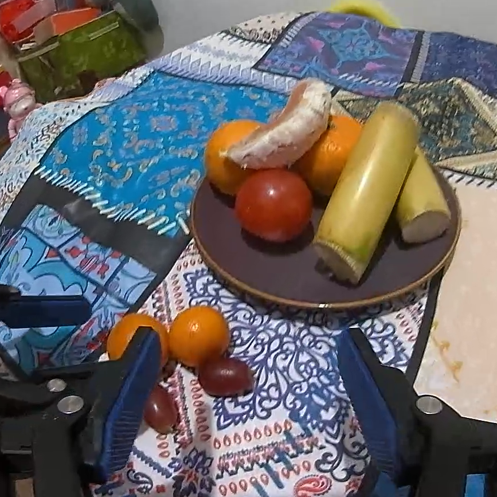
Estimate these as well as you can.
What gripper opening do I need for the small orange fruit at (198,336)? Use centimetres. ~3.3 centimetres
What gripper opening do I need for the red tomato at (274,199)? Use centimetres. ~4.8 centimetres
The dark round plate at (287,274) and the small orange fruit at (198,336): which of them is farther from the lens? The dark round plate
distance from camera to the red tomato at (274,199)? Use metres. ~0.211 metres
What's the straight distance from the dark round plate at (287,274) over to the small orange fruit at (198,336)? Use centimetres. ~7.1 centimetres
